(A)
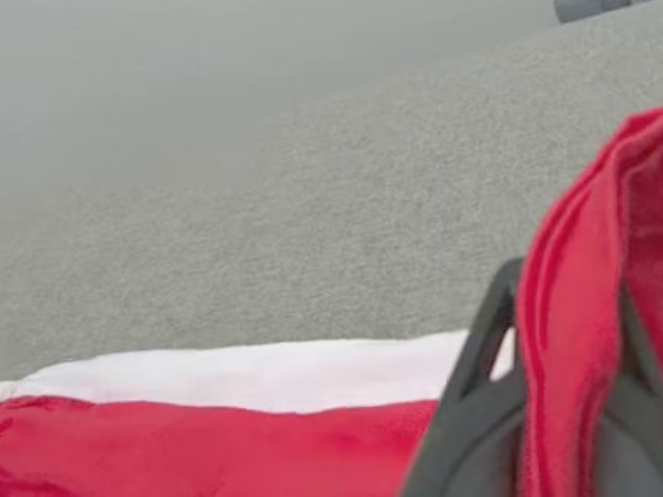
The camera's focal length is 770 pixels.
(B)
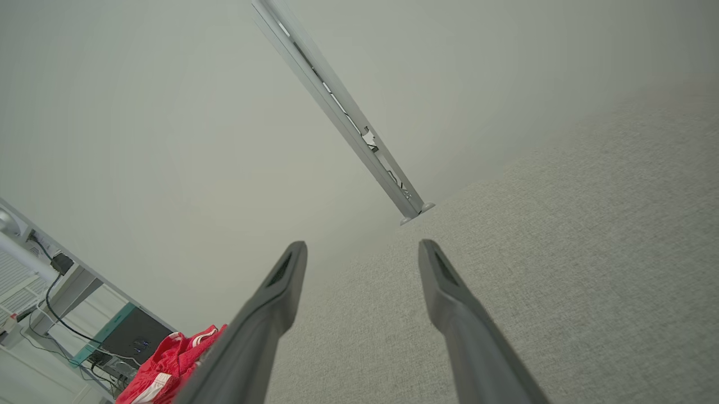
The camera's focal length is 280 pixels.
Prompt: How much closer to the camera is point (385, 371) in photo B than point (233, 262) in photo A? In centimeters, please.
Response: 7.4 cm

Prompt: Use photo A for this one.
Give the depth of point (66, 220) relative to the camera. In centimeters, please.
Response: 45.2 cm

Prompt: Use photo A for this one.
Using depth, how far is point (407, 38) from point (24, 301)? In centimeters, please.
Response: 41.2 cm

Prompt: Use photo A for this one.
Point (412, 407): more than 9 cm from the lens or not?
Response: yes

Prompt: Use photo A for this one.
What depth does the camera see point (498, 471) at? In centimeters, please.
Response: 6.9 cm

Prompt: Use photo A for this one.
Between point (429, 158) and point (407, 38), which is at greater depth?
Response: point (407, 38)

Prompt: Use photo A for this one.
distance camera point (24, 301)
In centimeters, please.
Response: 39.9 cm

